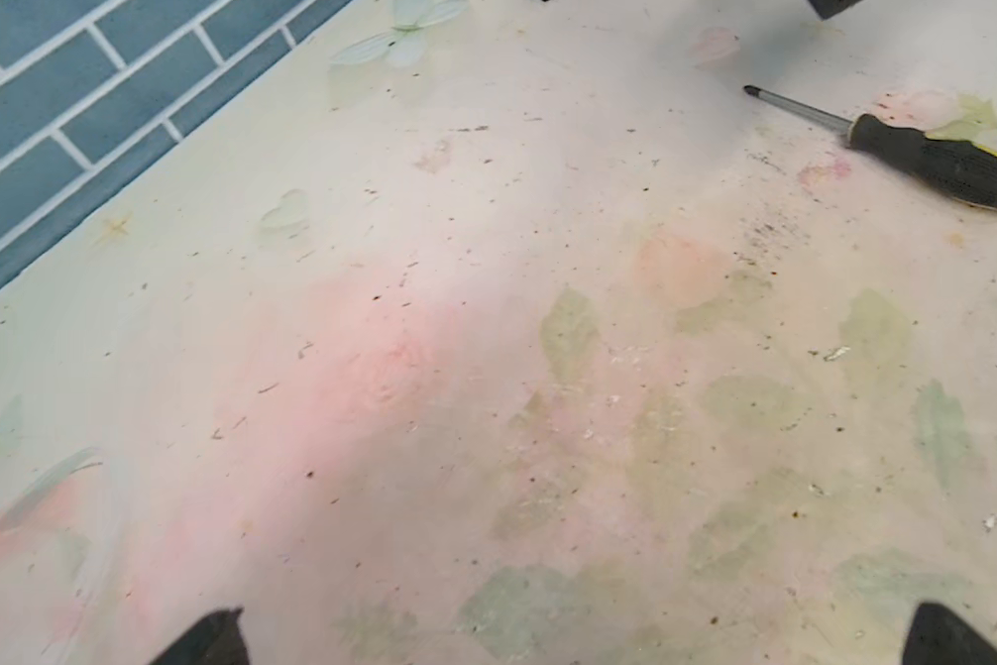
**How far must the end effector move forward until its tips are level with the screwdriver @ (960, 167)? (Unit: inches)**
8.9 inches.

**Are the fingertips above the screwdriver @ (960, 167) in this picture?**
No.

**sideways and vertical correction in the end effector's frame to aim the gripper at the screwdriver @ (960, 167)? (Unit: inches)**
Right 7.2 inches, down 0.8 inches.

